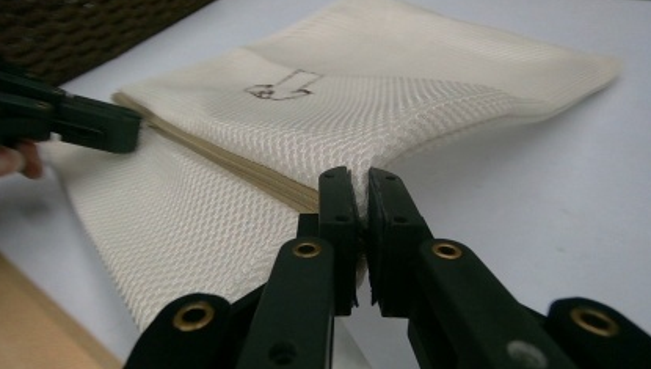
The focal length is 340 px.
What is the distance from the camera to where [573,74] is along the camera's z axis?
258mm

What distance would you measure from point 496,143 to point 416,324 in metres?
0.19

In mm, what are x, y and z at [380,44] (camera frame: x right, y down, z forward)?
(53, -136, 329)

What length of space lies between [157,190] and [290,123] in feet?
0.29

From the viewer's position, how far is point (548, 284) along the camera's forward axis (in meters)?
0.16

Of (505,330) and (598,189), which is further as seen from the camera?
(598,189)

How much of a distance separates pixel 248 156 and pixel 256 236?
0.04 metres

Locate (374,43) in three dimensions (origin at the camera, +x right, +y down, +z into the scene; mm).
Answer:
(48, -138, 332)

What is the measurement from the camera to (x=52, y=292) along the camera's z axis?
7.47 inches

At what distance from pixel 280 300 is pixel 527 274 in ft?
0.51

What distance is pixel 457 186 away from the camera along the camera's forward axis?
20.7 centimetres

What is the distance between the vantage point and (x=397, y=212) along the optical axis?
8.0cm

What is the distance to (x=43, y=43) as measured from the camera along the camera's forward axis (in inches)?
13.04

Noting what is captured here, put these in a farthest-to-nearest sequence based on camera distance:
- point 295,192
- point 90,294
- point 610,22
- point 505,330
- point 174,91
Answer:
point 610,22, point 174,91, point 90,294, point 295,192, point 505,330

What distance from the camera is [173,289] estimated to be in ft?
0.48

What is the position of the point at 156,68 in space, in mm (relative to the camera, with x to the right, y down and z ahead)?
(-179, -123, 359)

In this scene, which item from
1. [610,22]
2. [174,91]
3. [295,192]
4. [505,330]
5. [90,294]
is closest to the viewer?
[505,330]

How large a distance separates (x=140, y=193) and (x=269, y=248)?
0.10 metres

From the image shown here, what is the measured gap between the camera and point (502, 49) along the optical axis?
0.29 metres

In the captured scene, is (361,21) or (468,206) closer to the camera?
(468,206)

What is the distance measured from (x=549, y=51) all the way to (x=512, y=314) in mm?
307

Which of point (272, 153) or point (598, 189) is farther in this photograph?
point (598, 189)

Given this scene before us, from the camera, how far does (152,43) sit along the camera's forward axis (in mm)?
406
